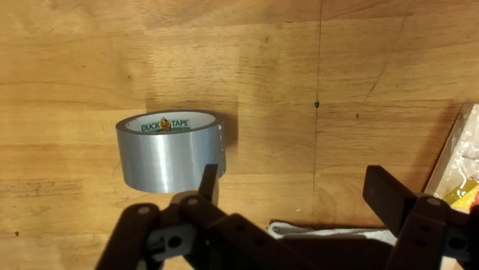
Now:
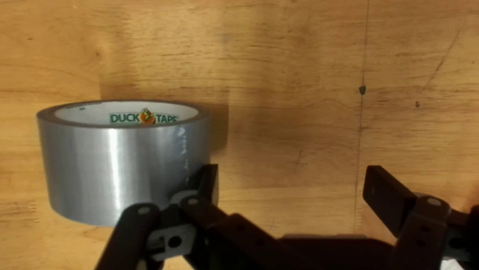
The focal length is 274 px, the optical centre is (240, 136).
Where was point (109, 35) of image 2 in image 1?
[137, 64]
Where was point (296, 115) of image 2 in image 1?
[269, 122]
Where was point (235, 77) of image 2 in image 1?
[225, 94]
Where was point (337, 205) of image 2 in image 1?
[301, 188]
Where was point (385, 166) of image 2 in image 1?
[335, 160]
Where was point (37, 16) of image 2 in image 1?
[88, 51]
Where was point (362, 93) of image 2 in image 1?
[317, 107]
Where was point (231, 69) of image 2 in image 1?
[222, 88]
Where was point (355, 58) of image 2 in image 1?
[310, 82]
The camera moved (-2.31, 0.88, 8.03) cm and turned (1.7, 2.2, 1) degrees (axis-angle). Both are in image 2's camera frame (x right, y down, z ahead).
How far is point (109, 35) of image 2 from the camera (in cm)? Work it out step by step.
In image 1: (137, 64)
Lens distortion: small
Without the rotation = (137, 64) rotated by (-1.7, -2.2, -1) degrees = (124, 73)
Disparity in y = 73 − 35 = 38 px
Pixels from centre = 73 − 136 = -63 px
Depth = (focal length × move down − pixels from centre × move ahead) / disparity = (274 × 0.88 − (-63) × 8.03) / 38 = (241.12 − (-505.89)) / 38 = 747.01 / 38 = 19.7 cm
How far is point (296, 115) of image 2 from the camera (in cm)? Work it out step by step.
In image 1: (269, 122)
Lens distortion: small
Without the rotation = (269, 122) rotated by (-1.7, -2.2, -1) degrees = (258, 130)
Disparity in x = 258 − 296 = -38 px
Pixels from centre = 258 − 240 = 18 px
Depth = (focal length × move right − pixels from centre × move ahead) / disparity = (274 × (-2.31) − 18 × 8.03) / (-38) = (-632.94 − 144.54) / (-38) = -777.48 / (-38) = 20.5 cm
